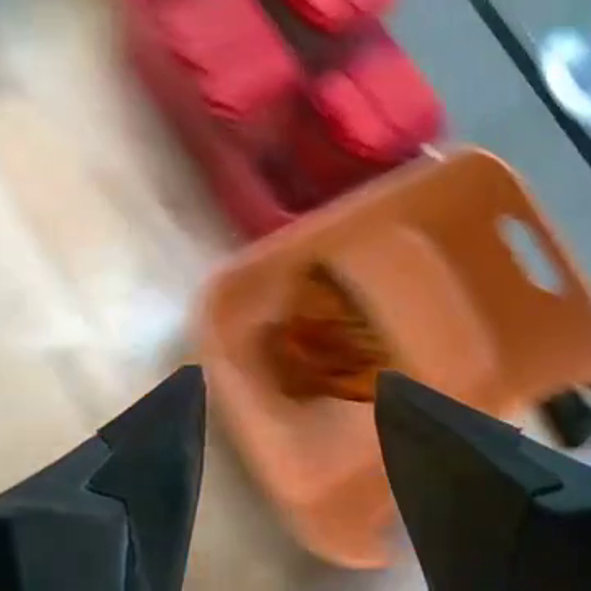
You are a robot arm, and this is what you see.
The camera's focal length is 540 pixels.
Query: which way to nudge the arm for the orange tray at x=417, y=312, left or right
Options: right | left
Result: right
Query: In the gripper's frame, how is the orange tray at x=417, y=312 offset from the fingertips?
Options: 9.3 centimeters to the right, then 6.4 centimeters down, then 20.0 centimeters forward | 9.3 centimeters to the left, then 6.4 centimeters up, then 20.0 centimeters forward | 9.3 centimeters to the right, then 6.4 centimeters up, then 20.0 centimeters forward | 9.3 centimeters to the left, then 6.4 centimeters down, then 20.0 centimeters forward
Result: 9.3 centimeters to the right, then 6.4 centimeters down, then 20.0 centimeters forward
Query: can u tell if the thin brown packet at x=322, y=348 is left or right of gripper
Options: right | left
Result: right
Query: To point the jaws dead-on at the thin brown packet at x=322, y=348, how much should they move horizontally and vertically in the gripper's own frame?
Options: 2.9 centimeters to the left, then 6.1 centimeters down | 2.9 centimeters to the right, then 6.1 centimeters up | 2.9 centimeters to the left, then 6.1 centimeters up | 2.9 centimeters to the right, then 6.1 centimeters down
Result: 2.9 centimeters to the right, then 6.1 centimeters down
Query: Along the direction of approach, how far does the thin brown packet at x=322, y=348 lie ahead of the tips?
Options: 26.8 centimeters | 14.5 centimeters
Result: 14.5 centimeters
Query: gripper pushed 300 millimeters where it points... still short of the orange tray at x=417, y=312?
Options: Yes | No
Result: No
